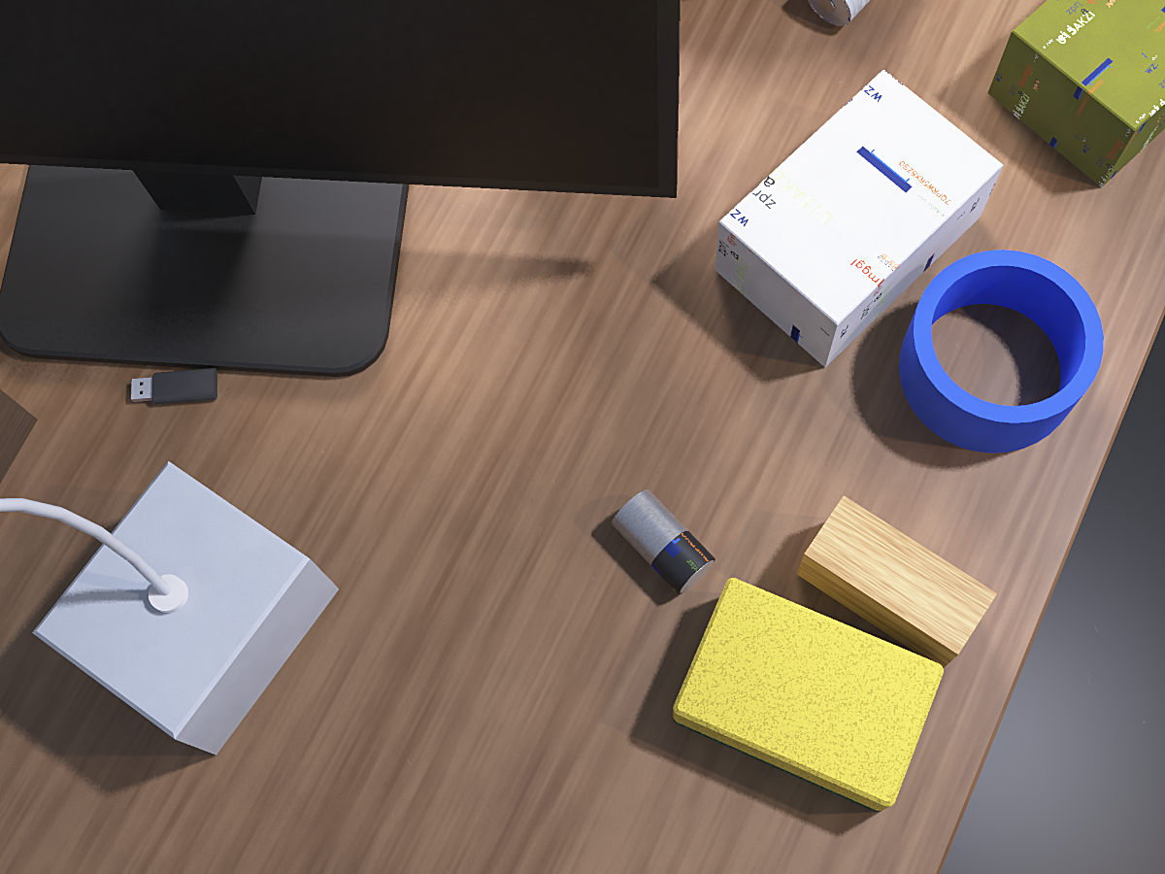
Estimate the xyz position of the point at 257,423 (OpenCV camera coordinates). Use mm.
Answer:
(-175, -7, 785)

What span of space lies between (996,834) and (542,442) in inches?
39.78

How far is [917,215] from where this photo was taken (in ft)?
2.422

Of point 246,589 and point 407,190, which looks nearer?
point 246,589

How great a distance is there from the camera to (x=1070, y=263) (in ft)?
2.591

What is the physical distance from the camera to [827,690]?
68.7 centimetres

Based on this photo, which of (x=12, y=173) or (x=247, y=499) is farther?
(x=12, y=173)

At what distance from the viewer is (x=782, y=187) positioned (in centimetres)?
74.7

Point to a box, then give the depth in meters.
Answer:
[854, 217], 0.740 meters

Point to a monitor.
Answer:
(294,114)

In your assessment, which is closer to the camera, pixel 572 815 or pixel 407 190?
pixel 572 815

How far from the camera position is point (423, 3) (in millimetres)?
593

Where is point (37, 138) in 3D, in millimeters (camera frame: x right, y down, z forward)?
(-274, -150, 730)

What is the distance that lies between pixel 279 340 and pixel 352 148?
5.07 inches

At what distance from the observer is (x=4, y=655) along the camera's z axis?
75.2 centimetres

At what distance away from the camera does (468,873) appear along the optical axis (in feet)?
2.313

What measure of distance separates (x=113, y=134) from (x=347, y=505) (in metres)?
0.220

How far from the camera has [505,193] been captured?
2.695ft

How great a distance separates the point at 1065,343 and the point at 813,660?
22.1 cm
